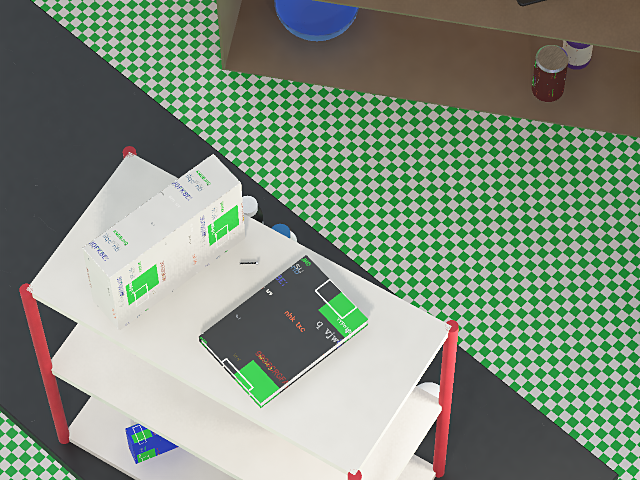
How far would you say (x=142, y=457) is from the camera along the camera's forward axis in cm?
351.3

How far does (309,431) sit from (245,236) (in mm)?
290

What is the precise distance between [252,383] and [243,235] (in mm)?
215

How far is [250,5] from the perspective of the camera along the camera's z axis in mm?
5036

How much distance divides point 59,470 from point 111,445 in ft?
3.425

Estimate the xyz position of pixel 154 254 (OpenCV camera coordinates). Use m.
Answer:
(-0.206, 0.018, 3.006)

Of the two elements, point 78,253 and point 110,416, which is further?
point 110,416

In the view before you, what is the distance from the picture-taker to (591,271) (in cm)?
474.4

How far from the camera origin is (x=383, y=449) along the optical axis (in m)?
3.275

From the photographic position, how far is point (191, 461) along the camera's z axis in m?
3.525

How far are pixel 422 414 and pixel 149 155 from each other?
0.733m

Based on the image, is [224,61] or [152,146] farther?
[224,61]

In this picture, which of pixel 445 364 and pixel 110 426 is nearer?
pixel 445 364

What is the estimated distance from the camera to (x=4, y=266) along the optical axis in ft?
12.117

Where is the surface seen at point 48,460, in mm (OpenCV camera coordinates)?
(-513, 417, 4566)

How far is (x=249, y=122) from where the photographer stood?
4.910m

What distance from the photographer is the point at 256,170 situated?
485.7 centimetres
